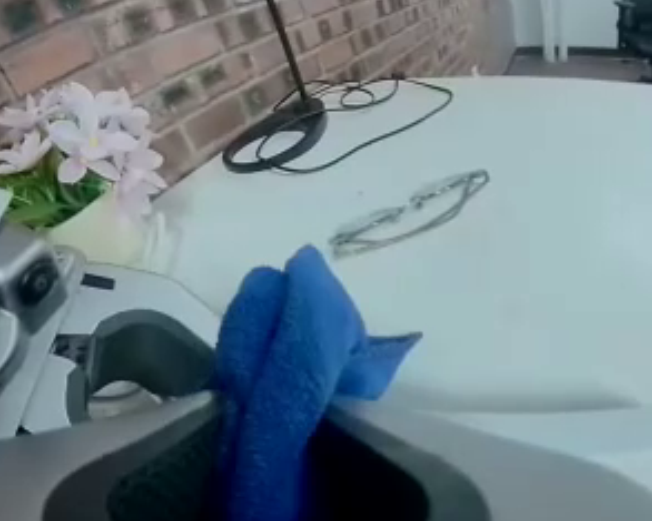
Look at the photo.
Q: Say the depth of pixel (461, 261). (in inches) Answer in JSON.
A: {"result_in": 8.9}
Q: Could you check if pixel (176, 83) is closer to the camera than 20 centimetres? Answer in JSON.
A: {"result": false}
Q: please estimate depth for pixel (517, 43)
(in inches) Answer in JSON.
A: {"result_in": 106.8}
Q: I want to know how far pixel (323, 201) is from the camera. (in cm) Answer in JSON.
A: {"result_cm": 32.0}
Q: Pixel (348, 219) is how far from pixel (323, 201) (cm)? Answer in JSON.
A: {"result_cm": 4.1}
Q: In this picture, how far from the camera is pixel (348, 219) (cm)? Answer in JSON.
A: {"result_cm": 29.1}
